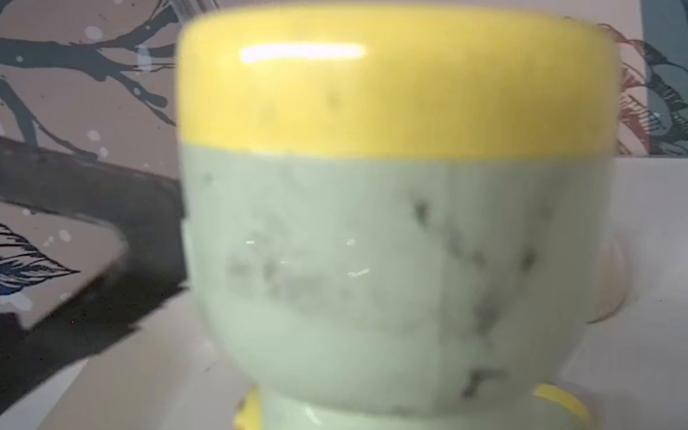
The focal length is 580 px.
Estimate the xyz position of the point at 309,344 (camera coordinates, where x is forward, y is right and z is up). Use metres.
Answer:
(0.054, -0.003, -0.011)

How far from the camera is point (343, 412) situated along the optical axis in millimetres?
56

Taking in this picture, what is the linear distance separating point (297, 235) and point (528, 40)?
0.083 ft

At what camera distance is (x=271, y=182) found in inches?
2.04

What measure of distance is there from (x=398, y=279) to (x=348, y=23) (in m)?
0.020

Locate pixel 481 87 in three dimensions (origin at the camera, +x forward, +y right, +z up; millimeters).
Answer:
(49, 12, 10)

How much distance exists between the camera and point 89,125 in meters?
0.748

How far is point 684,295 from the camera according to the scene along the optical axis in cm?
38.6

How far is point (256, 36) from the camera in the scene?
0.051 metres

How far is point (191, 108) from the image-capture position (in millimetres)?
59

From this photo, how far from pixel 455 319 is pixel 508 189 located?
12 millimetres

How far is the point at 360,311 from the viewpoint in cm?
5.2

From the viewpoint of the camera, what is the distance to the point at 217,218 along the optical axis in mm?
56

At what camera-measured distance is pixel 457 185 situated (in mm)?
50

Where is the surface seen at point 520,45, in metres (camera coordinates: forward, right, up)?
(0.050, 0.015, 0.013)
